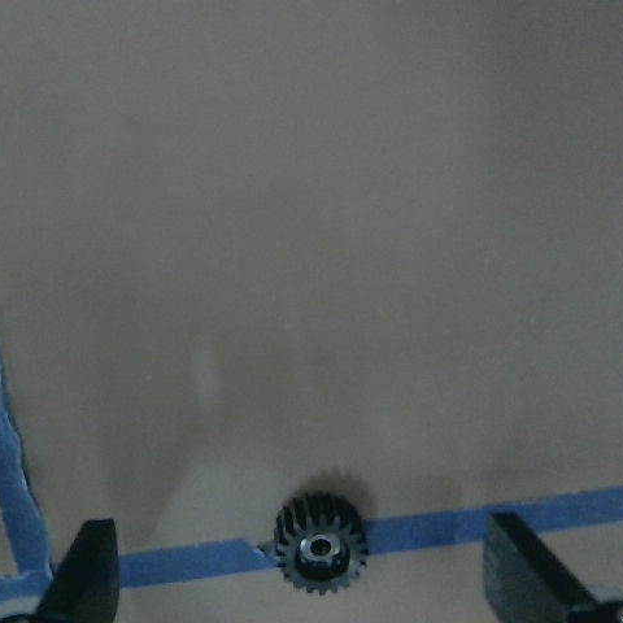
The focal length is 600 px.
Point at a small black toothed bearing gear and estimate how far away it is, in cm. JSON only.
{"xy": [321, 550], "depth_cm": 14.6}
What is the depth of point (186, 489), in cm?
14.9
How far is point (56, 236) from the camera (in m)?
0.14
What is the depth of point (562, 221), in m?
0.13
